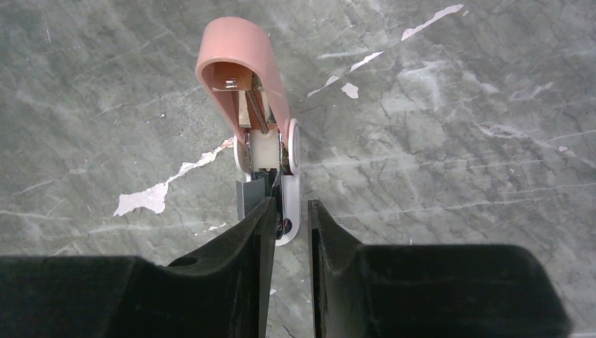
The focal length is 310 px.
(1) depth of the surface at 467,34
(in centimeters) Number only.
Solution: 14.3
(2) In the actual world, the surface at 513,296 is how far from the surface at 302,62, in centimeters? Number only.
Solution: 14.1
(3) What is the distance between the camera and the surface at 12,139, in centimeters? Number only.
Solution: 17.8
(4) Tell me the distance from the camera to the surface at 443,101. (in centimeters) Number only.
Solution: 14.8
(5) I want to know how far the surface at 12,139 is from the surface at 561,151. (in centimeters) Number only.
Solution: 29.8
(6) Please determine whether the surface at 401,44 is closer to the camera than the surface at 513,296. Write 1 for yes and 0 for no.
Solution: 0
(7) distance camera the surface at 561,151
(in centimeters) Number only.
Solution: 14.6
